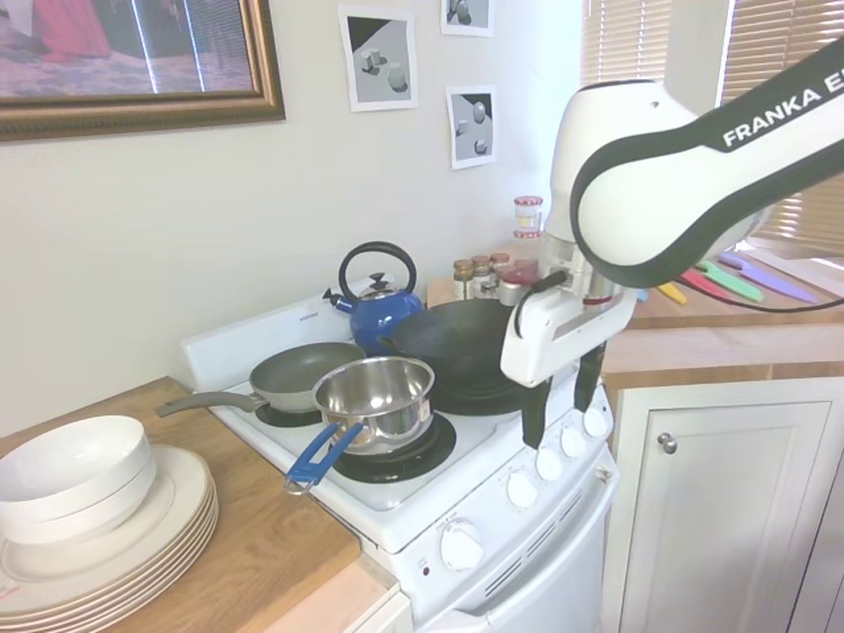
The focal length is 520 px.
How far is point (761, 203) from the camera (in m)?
0.292
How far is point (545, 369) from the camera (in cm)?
48.4
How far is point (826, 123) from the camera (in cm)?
26.4
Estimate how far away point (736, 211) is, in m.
0.299
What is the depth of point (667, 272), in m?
0.337
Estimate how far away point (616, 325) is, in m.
0.561
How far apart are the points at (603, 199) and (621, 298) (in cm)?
24.4
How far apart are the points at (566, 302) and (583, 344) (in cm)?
7.3
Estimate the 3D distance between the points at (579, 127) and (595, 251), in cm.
13.3
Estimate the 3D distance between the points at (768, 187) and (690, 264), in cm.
6.1
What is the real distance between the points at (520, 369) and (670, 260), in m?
0.180
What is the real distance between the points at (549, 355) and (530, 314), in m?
0.049
